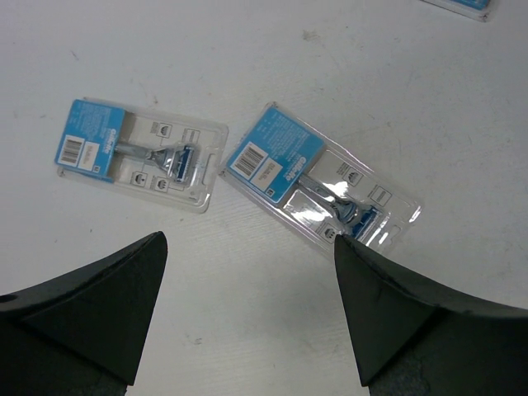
Estimate the barcode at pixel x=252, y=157's position minus the fingertip point, component-wise along the camera axes x right, y up, z backward, in inches.

[-0.2, 2.5, -7.2]

Please report the offset of the blue printed card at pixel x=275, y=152 from the fingertips as a signed x, y, z triple in inches along the camera axes x right, y up, z backward.

[0.7, 2.6, -7.1]

